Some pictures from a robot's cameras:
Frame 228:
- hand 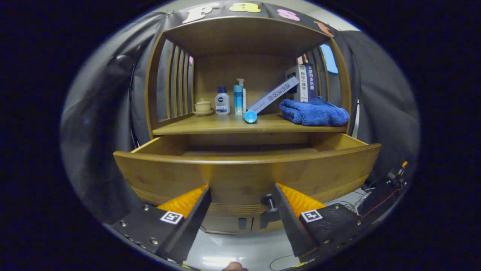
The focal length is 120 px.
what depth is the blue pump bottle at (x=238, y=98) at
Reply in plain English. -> About 50.1cm.
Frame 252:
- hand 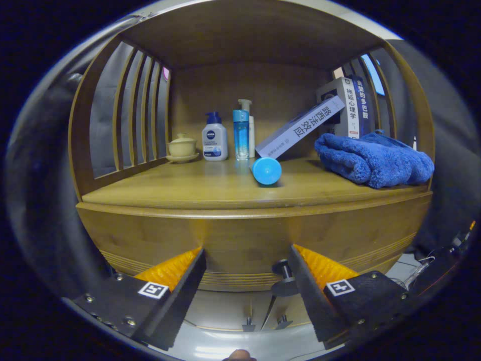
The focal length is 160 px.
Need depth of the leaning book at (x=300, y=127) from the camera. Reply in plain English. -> 30.1cm from the camera.
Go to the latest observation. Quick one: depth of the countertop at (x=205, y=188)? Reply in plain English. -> I'd say 18.0cm.
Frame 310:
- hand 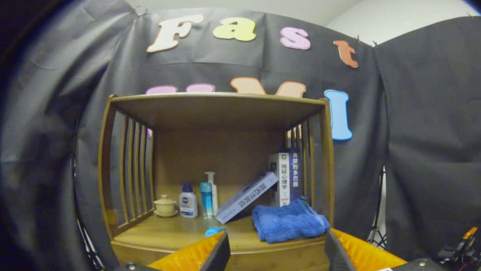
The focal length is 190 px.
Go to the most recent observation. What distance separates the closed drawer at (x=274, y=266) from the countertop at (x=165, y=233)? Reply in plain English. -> roughly 30.4cm
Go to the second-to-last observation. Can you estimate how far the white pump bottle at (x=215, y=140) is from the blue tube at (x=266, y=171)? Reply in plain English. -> Roughly 25.1cm.
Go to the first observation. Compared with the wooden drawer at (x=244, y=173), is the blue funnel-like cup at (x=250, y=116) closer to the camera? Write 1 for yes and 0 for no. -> 0
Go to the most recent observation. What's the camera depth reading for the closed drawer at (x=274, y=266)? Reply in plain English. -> It's roughly 31.1cm from the lens.
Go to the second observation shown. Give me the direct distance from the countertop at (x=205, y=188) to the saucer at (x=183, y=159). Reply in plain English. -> It comes to 24.6cm.
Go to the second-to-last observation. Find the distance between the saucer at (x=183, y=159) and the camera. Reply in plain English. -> It's 39.1cm away.
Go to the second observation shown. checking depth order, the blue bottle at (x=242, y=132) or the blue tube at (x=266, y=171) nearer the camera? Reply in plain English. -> The blue tube is closer to the camera.
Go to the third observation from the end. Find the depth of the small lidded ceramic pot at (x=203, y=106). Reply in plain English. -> Roughly 48.1cm.
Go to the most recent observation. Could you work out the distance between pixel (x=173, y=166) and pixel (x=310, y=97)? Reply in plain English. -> That's roughly 70.8cm.
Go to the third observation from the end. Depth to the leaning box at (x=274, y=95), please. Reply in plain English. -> I'd say 41.1cm.
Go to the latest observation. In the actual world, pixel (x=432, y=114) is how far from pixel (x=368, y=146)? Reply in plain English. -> Straight line: 46.2cm.
